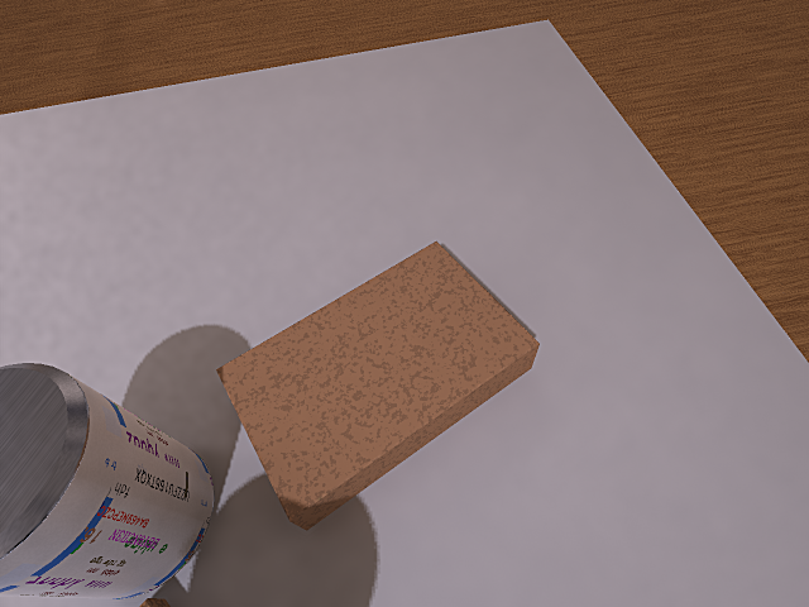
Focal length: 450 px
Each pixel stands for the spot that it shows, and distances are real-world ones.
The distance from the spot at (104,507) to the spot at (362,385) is 11.7 cm.
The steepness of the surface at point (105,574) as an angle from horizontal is 90 degrees.
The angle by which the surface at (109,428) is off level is 90 degrees.
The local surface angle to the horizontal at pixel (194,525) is 90 degrees.
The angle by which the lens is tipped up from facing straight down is 34 degrees.
